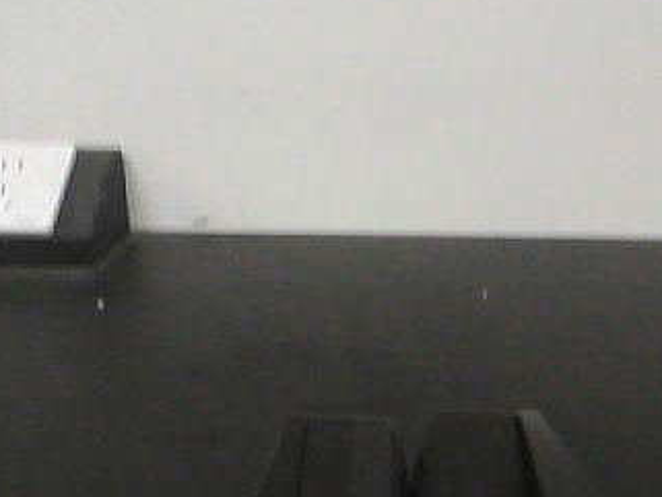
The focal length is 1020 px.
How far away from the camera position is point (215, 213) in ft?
2.73

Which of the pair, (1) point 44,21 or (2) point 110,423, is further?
(1) point 44,21

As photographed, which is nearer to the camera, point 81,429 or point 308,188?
point 81,429

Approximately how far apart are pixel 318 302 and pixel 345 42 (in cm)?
21.3

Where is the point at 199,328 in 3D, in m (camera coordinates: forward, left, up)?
(0.657, 0.083, -0.051)

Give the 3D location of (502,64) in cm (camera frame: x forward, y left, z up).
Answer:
(77.0, -13.1, 14.1)

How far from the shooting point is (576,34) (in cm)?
75.7

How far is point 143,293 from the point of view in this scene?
71.3 cm

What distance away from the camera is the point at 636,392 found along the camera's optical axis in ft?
1.85

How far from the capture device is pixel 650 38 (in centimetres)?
75.2

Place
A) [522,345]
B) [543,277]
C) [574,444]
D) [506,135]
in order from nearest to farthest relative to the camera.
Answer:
[574,444], [522,345], [543,277], [506,135]

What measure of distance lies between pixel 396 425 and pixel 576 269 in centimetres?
26.4

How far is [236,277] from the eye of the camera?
0.74m

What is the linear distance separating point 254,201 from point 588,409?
0.36 meters

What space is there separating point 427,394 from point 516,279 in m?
0.18

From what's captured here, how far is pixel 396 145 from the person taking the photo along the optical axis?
79.9 cm

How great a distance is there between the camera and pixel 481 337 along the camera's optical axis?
0.63 meters

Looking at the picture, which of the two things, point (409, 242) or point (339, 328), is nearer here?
point (339, 328)

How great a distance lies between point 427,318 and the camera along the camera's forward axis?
26.06 inches

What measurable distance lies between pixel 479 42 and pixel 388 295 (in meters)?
0.21

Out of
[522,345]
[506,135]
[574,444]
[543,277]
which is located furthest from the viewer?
[506,135]

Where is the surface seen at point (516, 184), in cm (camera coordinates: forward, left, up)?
(80.1, -14.7, 5.1)

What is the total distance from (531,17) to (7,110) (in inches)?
16.23
